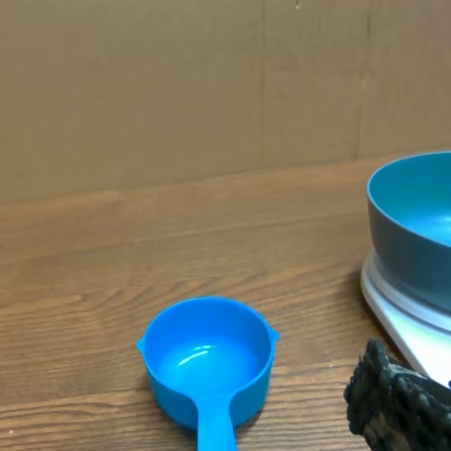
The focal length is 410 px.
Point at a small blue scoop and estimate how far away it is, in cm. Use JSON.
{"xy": [208, 342], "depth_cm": 31.1}
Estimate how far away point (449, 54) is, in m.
0.566
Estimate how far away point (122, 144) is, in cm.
59.0
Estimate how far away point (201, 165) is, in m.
0.615
